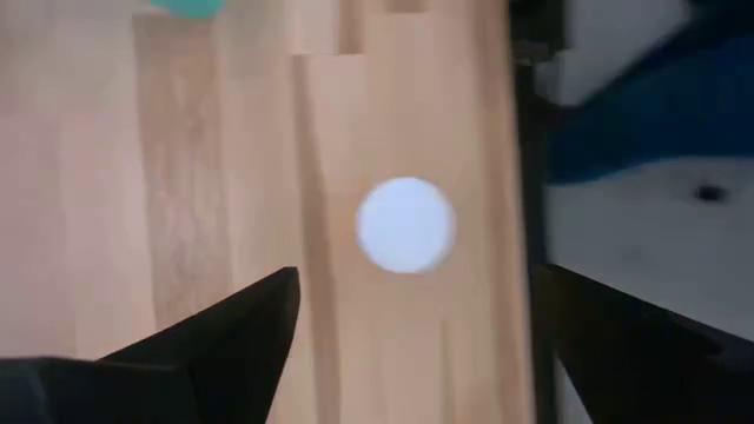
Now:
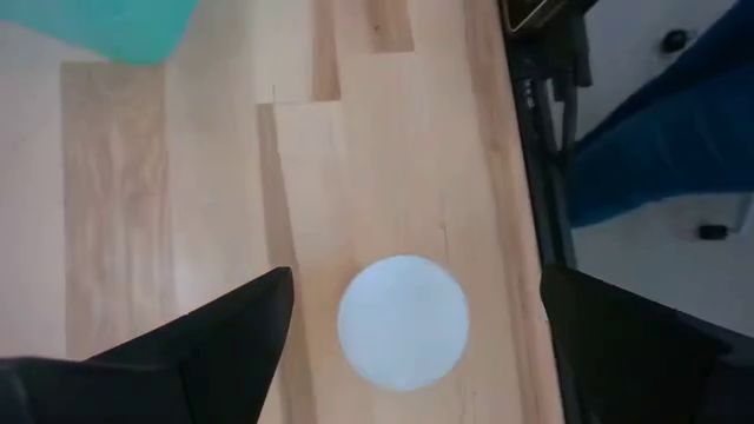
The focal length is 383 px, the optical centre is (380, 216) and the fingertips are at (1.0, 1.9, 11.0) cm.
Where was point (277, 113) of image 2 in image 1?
[308, 64]
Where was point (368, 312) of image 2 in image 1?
[381, 216]
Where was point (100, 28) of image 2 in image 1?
out of view
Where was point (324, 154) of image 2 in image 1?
[347, 100]
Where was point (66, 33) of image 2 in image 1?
out of view
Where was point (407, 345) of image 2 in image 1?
[407, 240]
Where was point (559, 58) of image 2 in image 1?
[551, 24]
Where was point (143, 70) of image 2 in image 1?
[197, 22]
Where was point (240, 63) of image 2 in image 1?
[278, 18]
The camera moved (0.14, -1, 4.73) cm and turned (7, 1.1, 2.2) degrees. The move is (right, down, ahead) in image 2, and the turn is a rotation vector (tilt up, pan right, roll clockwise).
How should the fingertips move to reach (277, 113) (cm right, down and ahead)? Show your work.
Match in image 1: (308, 64)
Lens distortion: small
Corrected for the turn = (308, 64) rotated by (-7, -1.1, -2.2) degrees = (299, 118)
Parallax in x = 299 - 277 = 22 px
Pixels from centre = 299 - 380 = -81 px
Depth = (focal length * move right - pixels from centre * move ahead) / parallax = (383 * 0.14 - (-81) * 4.73) / 22 = (53.62 - (-383.13)) / 22 = 436.75 / 22 = 19.9 cm
Right of the camera = (x - centre x) * depth / focal length = (277 - 380) * 19.9 / 383 = -5.4 cm
Down from the camera = (y - centre y) * depth / focal length = (113 - 216) * 19.9 / 383 = -5.4 cm
From the fingertips = (right, down, depth) - fingertips = (-5.4, -5.4, 19.9) - (1.0, 1.9, 11.0) = (-6.4, -7.3, 8.9) cm
Would the fingertips close on that exact spot? no
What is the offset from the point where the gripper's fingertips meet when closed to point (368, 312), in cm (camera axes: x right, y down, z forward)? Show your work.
Match in image 1: (381, 216)
Lens distortion: small
Corrected for the turn = (381, 216) rotated by (-7, -1.1, -2.2) degrees = (375, 263)
Parallax in y = 263 - 312 = -49 px
Pixels from centre = 263 - 216 = 47 px
Depth = (focal length * move down - pixels from centre * move ahead) / parallax = (383 * (-1) - 47 * 4.73) / (-49) = (-383 - 222.31) / (-49) = -605.31 / (-49) = 12.4 cm
Right of the camera = (x - centre x) * depth / focal length = (368 - 380) * 12.4 / 383 = -0.4 cm
Down from the camera = (y - centre y) * depth / focal length = (312 - 216) * 12.4 / 383 = 3.1 cm
From the fingertips = (right, down, depth) - fingertips = (-0.4, 3.1, 12.4) - (1.0, 1.9, 11.0) = (-1.4, 1.2, 1.4) cm
Would the fingertips close on that exact spot? maybe
